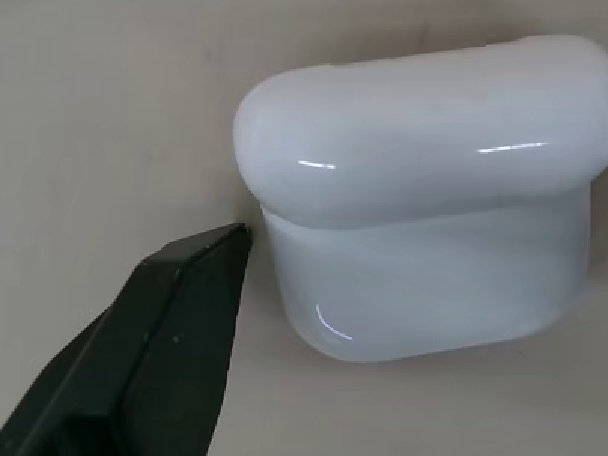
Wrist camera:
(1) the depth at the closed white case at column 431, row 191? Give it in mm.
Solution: Estimated at 80 millimetres.
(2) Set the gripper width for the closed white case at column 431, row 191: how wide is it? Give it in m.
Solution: I'd estimate 0.050 metres.
